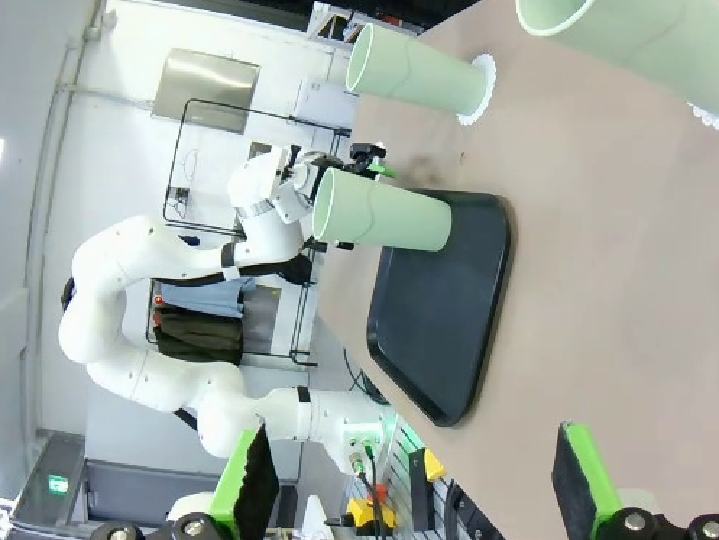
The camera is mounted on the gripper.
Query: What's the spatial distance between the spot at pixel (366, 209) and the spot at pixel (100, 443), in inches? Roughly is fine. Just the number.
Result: 184
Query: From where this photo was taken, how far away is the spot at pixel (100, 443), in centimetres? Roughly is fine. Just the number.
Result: 423
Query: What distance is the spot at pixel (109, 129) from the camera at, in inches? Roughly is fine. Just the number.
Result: 154
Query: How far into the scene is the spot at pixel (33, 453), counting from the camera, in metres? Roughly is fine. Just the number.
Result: 3.84
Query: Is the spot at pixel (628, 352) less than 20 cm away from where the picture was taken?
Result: No
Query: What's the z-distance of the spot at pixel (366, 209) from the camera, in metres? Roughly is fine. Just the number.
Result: 0.59
